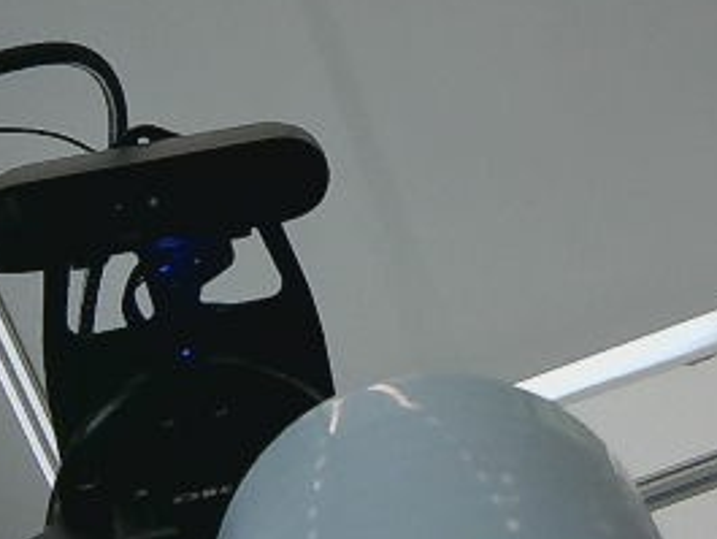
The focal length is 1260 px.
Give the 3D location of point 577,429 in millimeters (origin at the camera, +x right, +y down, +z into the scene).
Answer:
(33, 24, 188)

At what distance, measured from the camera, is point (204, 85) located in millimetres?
2367

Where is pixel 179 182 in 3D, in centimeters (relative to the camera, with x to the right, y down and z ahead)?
(-4.4, -2.1, 31.0)

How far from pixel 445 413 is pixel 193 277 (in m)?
0.14

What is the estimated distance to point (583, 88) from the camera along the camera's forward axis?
238.4 cm

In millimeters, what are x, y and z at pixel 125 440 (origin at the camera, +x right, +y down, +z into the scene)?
(-52, 38, 290)

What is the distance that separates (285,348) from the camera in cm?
31.9

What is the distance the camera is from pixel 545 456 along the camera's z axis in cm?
17.1

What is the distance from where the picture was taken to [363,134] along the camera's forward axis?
7.861 feet

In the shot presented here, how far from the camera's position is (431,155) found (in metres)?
2.41

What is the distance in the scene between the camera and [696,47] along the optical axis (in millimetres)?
2369

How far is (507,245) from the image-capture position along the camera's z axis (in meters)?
2.47

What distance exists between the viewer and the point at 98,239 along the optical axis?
31.0 cm
